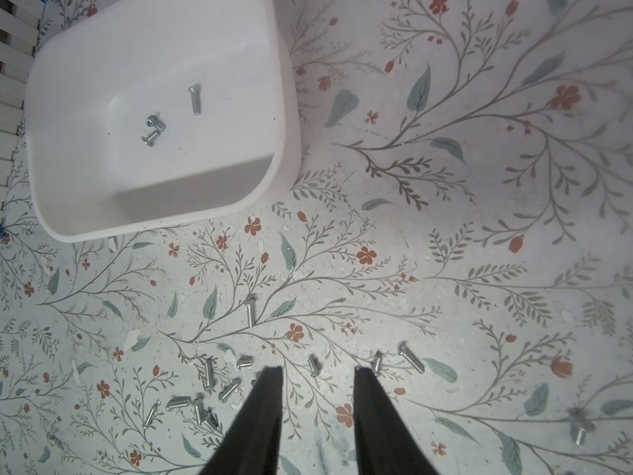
**Q: lateral offset of the small silver screw at pixel [234, 384] from the end effector's fingertips. Roughly is fine. Reply in plain English.**
The off-center distance of the small silver screw at pixel [234, 384] from the gripper centerline is 3 in left.

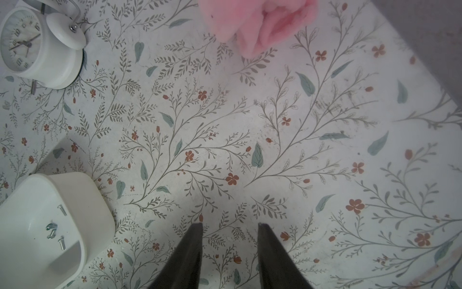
**Q: lateral offset of the small silver screw at pixel [61, 240] from the end effector's fingertips. Roughly is fine. Reply in plain English.**
The off-center distance of the small silver screw at pixel [61, 240] from the gripper centerline is 14 in left.

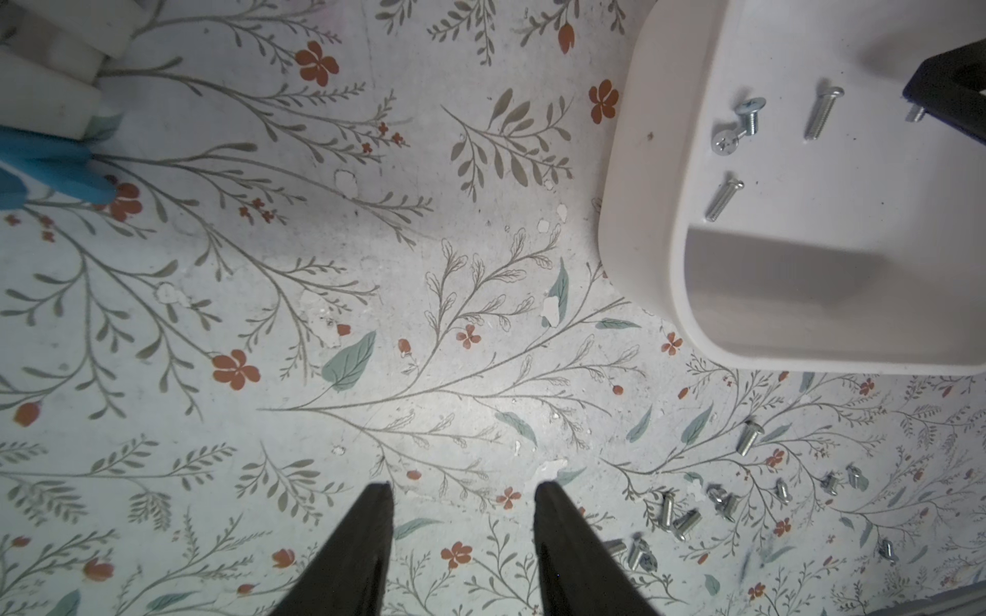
**Q: lateral offset of the screw at pixel [833, 93] from the end effector's fingertips. Roughly is fine. Reply in plain English.**
The off-center distance of the screw at pixel [833, 93] from the gripper centerline is 7 in right.

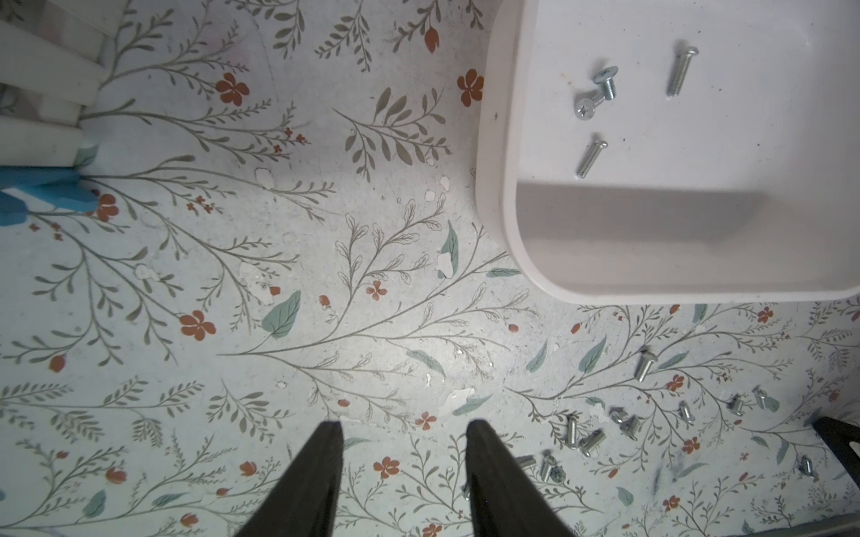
**Q: lateral offset of the screw at pixel [682, 62] from the end effector's fingertips. Roughly is fine. Reply in plain English.**
The off-center distance of the screw at pixel [682, 62] from the gripper centerline is 6 in right.

